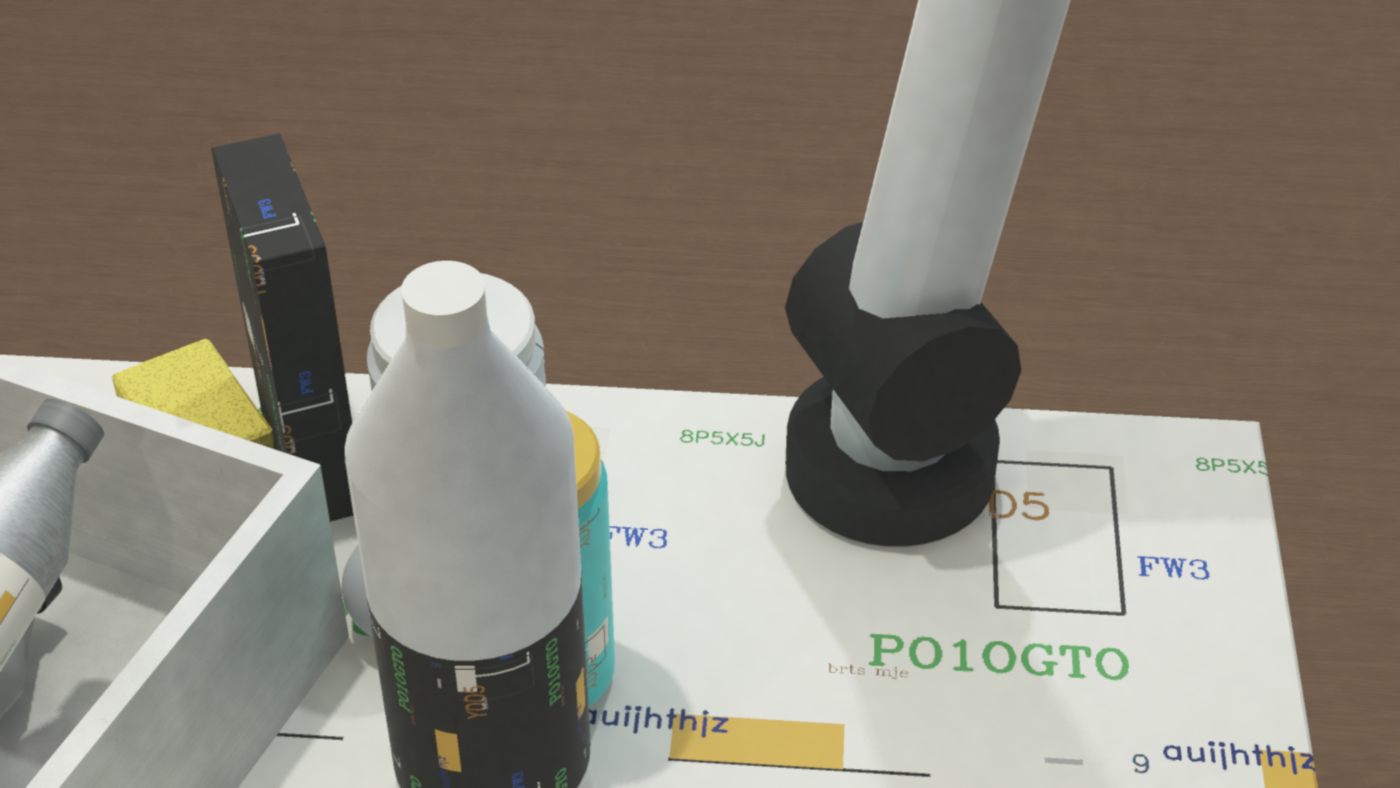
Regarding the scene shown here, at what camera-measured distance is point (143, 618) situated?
42.14 inches

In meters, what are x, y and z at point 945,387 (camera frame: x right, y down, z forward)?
(0.119, -0.003, 1.047)

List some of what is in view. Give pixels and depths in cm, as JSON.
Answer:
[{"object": "box", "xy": [287, 308], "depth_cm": 101.9}]

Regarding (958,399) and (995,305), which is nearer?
(958,399)

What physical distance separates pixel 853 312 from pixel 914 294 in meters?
0.038

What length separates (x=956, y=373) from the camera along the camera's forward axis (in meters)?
1.043

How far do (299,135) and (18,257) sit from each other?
33.6 cm

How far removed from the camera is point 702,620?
1074mm

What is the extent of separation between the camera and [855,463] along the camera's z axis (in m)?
1.104

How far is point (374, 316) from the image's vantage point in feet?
3.430

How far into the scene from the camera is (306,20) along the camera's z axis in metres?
2.551

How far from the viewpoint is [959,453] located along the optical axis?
3.641ft

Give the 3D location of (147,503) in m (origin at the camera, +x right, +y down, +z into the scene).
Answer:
(-0.266, 0.053, 1.042)

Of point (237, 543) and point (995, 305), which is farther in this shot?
point (995, 305)

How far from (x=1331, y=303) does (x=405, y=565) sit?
155.8 cm

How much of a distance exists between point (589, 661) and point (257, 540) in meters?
0.165

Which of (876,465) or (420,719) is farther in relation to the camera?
(876,465)

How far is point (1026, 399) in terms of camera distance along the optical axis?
2078 millimetres
